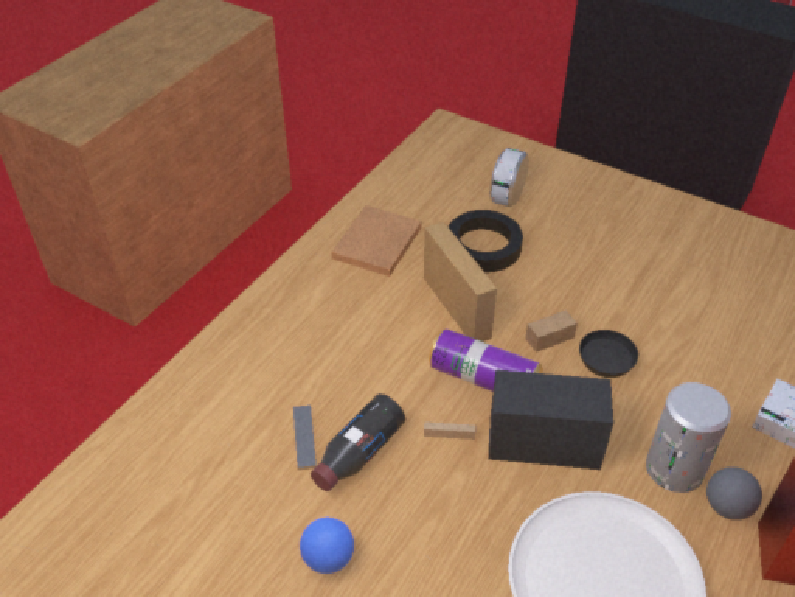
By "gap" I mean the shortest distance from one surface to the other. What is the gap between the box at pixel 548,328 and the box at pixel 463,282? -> Around 0.044 m
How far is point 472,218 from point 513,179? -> Around 0.082 m
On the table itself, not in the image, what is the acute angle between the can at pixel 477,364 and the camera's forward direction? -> Around 63 degrees
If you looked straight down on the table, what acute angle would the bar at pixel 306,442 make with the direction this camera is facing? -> Around 8 degrees
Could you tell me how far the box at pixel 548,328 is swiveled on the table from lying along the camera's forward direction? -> Around 65 degrees
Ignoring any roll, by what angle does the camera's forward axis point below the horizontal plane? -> Around 45 degrees
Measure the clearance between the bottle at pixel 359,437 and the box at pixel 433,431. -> Around 0.022 m
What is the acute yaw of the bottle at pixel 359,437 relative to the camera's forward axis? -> Around 38 degrees
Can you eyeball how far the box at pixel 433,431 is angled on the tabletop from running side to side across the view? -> Around 4 degrees
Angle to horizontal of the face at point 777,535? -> Around 90 degrees
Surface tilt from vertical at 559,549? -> Around 90 degrees
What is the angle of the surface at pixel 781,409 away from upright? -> Around 90 degrees
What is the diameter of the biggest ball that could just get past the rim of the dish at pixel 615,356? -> Around 0.072 m
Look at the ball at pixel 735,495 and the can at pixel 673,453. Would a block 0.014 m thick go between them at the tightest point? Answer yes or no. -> No
